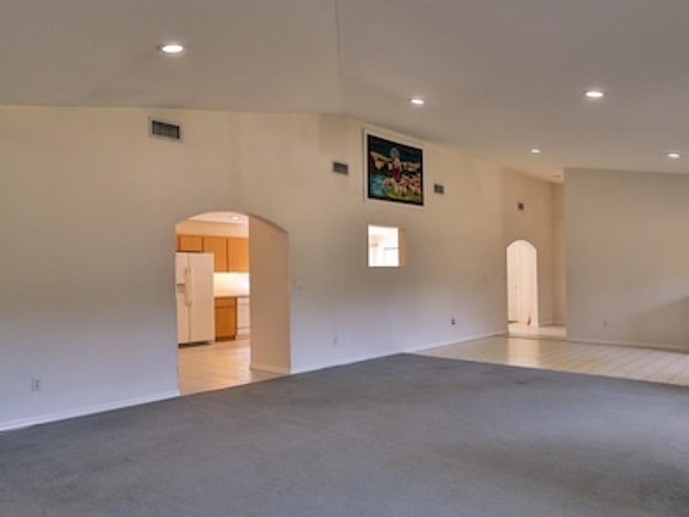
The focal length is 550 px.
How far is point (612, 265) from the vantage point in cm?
925

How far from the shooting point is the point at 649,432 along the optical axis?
13.8 ft

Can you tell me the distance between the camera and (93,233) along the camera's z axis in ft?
18.1

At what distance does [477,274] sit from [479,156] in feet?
7.23

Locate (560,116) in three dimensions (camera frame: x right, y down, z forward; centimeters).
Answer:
(227, -148, 568)

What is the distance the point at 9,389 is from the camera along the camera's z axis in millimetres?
5027

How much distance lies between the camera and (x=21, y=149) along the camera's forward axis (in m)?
5.16

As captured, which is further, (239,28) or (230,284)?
(230,284)

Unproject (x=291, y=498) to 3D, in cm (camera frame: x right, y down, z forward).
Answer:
(-30, 141, 320)

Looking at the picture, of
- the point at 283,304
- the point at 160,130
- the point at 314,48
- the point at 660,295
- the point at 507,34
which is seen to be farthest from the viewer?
the point at 660,295

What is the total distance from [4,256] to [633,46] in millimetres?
5270

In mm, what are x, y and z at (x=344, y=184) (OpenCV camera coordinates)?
(19, -1038, 7856)

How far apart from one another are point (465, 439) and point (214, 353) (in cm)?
597

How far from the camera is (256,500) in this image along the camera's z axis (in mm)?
3193

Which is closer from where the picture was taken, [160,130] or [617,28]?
[617,28]

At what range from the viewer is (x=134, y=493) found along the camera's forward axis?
11.0 ft

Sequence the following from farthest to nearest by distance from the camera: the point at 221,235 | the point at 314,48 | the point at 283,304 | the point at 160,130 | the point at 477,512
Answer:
1. the point at 221,235
2. the point at 283,304
3. the point at 160,130
4. the point at 314,48
5. the point at 477,512

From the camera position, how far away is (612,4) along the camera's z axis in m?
2.95

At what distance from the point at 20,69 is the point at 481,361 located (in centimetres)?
622

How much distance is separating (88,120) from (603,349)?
782 cm

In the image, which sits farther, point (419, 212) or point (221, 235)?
point (221, 235)

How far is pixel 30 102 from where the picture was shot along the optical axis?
201 inches

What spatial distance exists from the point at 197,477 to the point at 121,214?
309cm
